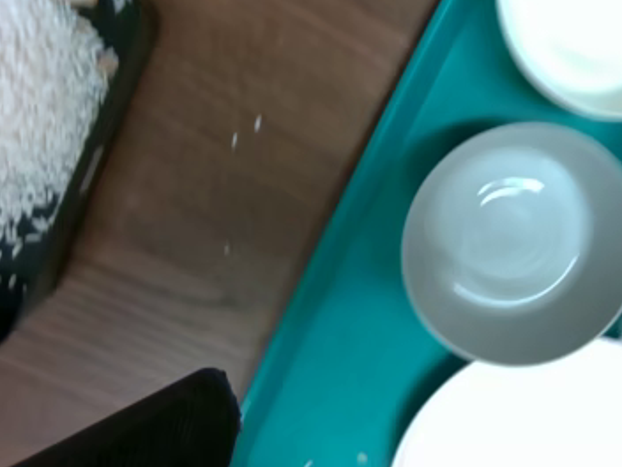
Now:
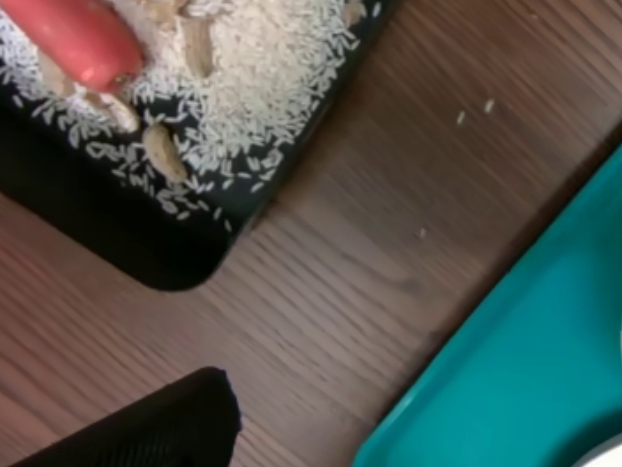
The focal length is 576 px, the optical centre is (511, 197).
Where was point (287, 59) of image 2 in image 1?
[50, 119]
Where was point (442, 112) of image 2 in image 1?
[216, 138]
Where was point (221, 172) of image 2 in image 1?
[7, 240]
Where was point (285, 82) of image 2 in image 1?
[54, 140]
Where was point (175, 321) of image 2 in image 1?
out of view
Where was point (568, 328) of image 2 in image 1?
[379, 299]
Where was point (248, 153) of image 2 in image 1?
[32, 214]
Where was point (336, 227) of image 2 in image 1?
[141, 264]
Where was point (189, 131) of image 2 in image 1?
out of view
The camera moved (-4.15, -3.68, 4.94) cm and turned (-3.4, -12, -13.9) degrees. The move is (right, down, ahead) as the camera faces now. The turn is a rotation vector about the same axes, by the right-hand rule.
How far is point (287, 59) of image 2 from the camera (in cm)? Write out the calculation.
Match in image 1: (50, 119)
Lens distortion: too large to triangulate
Depth: about 24.6 cm
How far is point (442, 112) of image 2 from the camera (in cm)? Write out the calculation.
Match in image 1: (216, 138)
Lens distortion: small
With the camera's turn undone = (216, 138) rotated by (3.4, 12, 13.9) degrees = (377, 58)
Parallax in x = 377 - 442 = -65 px
Pixels from centre = 377 - 511 = -134 px
Depth = (focal length * move right - pixels from centre * move ahead) / parallax = (576 * (-4.15) - (-134) * 4.94) / (-65) = (-2390.4 - (-661.96)) / (-65) = -1728.44 / (-65) = 26.6 cm
